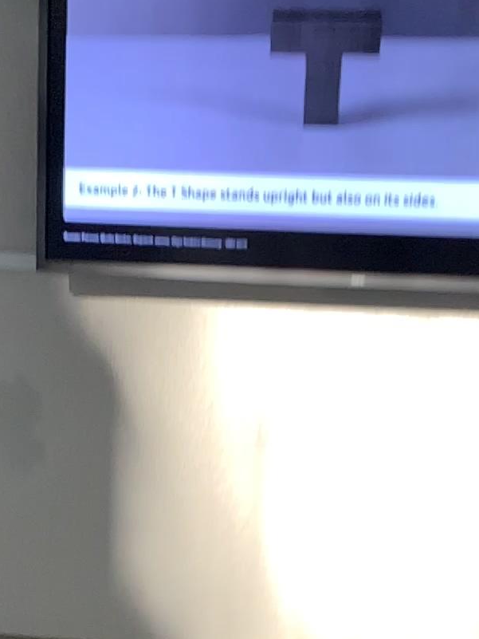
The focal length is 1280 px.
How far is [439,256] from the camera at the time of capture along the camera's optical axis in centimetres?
239

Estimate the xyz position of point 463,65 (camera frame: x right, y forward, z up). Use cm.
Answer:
(40, 236, 45)

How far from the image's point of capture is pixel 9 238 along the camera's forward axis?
2.59m

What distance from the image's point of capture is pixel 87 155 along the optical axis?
2.48m

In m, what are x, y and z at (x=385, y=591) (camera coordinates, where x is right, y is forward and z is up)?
(0.29, 2.56, -0.55)

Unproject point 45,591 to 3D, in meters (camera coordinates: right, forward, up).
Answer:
(-0.41, 2.67, -0.58)

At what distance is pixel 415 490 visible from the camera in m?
2.53

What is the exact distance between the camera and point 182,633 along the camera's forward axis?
8.64 feet

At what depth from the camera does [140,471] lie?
2609mm

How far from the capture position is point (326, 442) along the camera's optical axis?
2.55 m

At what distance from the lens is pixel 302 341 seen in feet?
8.35

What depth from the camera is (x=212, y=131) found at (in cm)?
244
